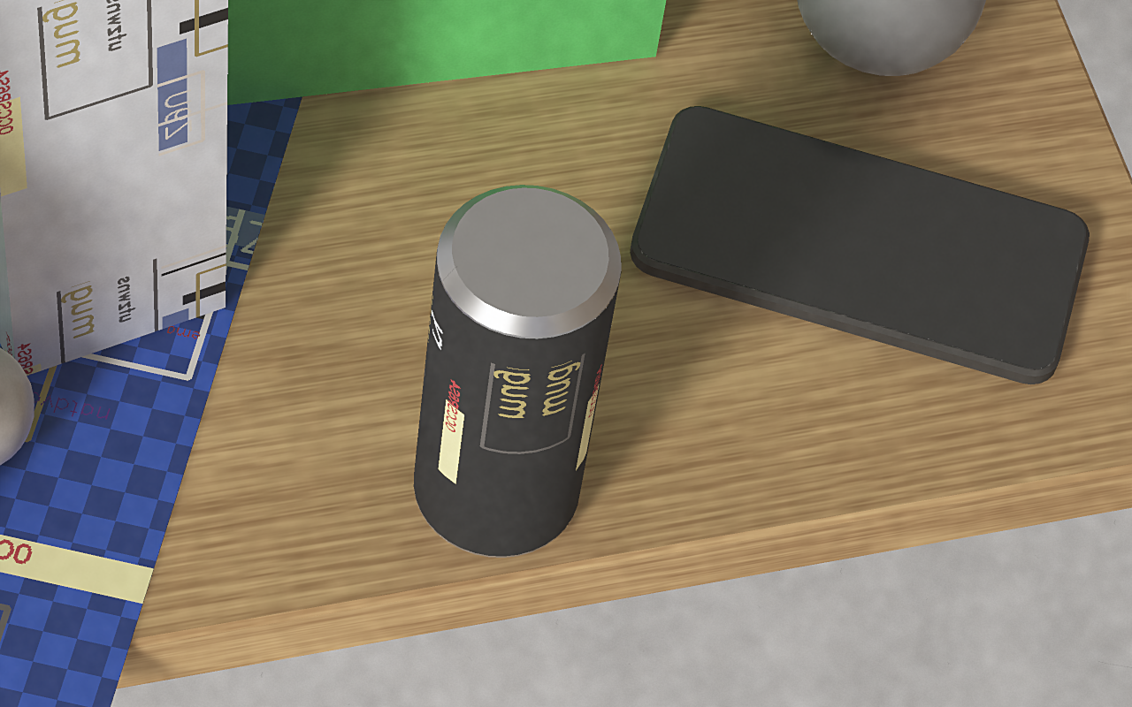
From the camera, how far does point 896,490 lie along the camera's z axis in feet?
3.48

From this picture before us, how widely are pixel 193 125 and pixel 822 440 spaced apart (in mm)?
234

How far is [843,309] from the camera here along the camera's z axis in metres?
1.09

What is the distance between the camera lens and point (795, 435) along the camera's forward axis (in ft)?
3.50

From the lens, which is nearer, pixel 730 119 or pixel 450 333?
pixel 450 333

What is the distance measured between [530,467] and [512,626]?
1037 mm

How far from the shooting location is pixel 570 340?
0.93 metres

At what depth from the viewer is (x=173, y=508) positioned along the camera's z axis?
3.384 feet

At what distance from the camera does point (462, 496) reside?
1.00 metres

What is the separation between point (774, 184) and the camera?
1.11 metres

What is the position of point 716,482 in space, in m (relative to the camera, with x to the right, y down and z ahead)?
(0.049, 0.041, 1.055)

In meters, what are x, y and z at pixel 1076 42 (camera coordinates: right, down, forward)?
(0.360, -0.219, 2.308)

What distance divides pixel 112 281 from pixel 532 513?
15.2 cm

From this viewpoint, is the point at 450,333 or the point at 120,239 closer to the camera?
the point at 450,333

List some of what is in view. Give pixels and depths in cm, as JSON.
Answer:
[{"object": "phone", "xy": [861, 244], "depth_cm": 110.2}]

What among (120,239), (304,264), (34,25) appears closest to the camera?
(34,25)

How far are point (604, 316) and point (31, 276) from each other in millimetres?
190

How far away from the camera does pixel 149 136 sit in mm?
977
